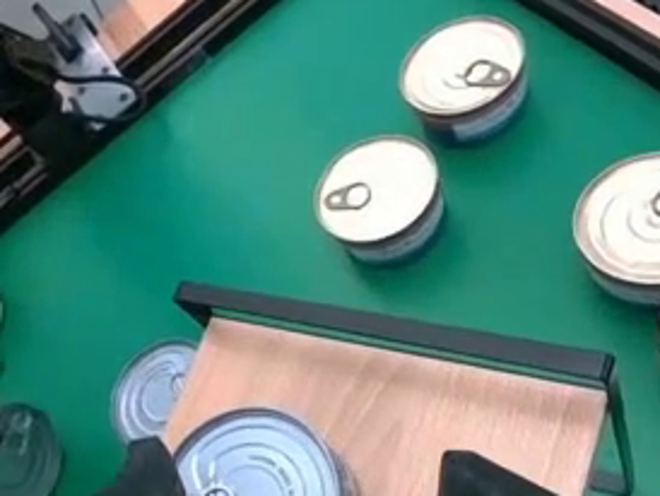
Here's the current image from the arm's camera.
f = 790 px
Question: Toward which side of the image, left or right, must the gold-lidded tin @ (463, 80) move to be horizontally centred?
Answer: left

Question: Is the gold-lidded tin @ (463, 80) narrow enough for a 20 centimeters grip? Yes or no?
Answer: Yes

